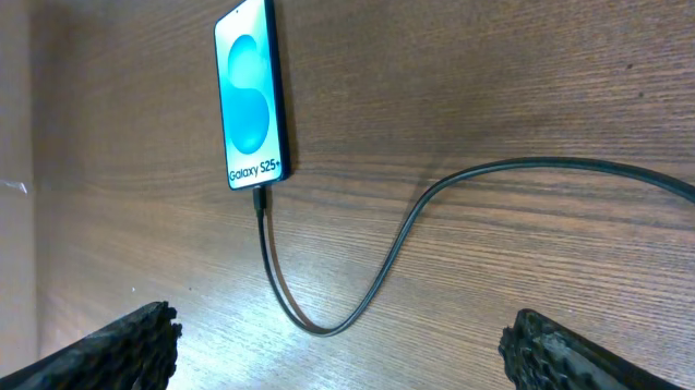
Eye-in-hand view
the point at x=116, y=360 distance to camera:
7.1 cm
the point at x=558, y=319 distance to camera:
17.7 cm
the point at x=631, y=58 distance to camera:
15.8 cm
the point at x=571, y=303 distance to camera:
17.4 cm
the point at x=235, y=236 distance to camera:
33.1 cm
